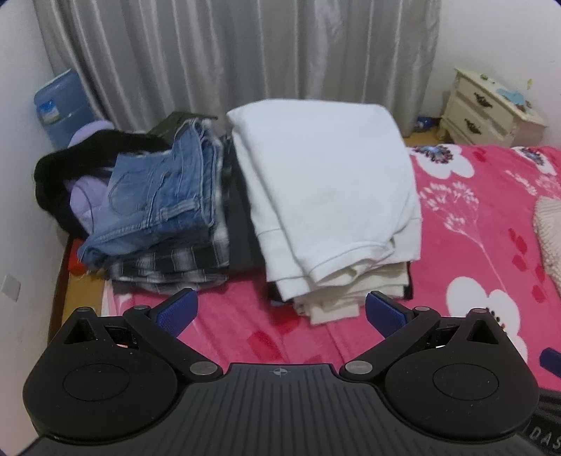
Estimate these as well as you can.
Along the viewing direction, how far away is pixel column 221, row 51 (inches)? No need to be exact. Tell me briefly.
The distance from the camera to pixel column 221, row 51 is 40 inches.
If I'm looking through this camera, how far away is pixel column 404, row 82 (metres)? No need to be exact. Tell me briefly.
The z-distance from the camera to pixel column 404, row 82 is 1.22 metres.
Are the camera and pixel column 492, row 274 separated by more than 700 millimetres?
No.
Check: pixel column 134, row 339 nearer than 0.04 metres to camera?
No.
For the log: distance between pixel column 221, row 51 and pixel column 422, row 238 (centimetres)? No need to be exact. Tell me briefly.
The distance separating pixel column 221, row 51 and pixel column 422, row 238 is roughly 118 centimetres.
